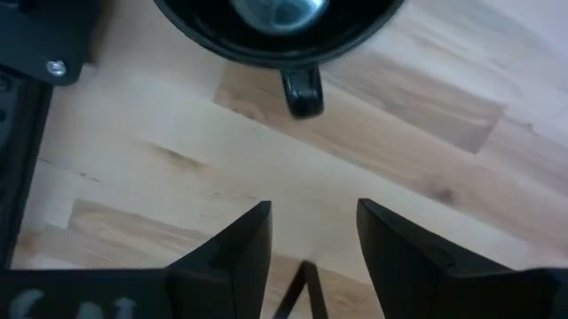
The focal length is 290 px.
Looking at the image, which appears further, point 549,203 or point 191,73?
point 549,203

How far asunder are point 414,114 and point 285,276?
163mm

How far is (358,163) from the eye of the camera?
213 millimetres

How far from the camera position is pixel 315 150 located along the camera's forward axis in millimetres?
209

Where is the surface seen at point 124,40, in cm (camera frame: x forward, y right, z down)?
(18.4, -10.5, -7.9)

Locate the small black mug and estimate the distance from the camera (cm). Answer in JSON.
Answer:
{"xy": [276, 21], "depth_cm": 18.4}

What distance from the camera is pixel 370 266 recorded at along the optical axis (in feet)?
0.301

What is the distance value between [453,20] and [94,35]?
0.767 ft

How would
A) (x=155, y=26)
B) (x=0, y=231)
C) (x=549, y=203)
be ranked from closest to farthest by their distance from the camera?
(x=155, y=26), (x=0, y=231), (x=549, y=203)

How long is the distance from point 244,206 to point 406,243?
0.534 feet

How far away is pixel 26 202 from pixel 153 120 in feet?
0.383

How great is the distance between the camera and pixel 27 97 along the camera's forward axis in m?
0.178

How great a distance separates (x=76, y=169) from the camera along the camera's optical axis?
0.679ft

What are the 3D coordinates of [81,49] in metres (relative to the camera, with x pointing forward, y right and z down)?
(0.165, -0.120, -0.066)

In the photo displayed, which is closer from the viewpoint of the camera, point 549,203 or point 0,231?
point 0,231

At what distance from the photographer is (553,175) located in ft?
0.725

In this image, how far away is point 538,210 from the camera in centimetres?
22.9

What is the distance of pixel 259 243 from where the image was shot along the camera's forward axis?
0.265 ft
